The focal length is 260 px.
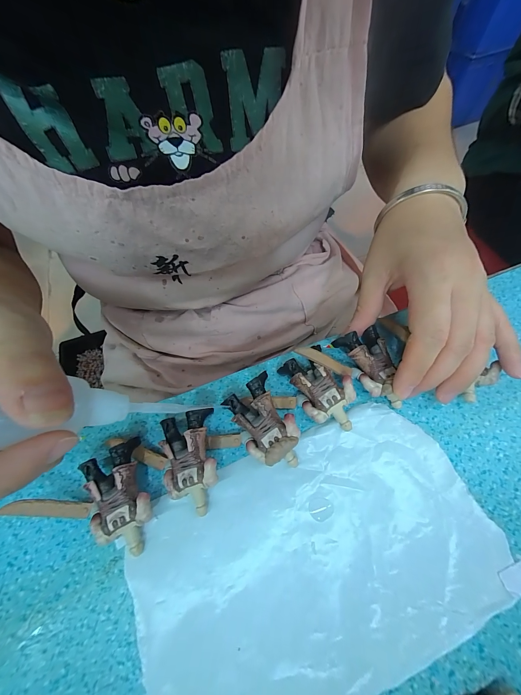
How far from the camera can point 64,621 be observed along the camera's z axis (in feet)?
0.459

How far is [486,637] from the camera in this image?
129 mm

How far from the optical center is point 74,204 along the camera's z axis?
0.158 meters

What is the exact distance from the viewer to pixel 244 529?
155mm

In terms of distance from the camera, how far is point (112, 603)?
0.468 feet

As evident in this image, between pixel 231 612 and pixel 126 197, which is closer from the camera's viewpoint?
pixel 231 612

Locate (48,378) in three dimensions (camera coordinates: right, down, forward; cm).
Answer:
(-7.7, 1.1, 9.5)

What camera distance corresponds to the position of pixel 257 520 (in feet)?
0.515

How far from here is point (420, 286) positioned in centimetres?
15.3

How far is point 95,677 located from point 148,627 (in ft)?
0.097

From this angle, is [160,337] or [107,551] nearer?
[107,551]

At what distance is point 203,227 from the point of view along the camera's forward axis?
184 mm

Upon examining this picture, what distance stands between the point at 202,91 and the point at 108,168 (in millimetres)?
71

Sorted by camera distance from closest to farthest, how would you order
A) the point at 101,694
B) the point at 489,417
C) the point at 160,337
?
the point at 101,694, the point at 489,417, the point at 160,337

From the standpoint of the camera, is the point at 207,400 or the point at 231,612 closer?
the point at 231,612

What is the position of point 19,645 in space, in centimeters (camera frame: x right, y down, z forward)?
(-12.3, 15.3, 13.4)

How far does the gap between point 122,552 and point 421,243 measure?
0.257 meters

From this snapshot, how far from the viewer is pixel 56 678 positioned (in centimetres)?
13.0

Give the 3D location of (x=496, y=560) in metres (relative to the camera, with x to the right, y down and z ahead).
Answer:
(0.127, 0.115, 0.142)

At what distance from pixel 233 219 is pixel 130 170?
66 mm

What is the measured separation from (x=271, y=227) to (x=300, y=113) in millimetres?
68

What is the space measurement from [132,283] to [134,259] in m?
0.049

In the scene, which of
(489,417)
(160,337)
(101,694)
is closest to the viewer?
(101,694)
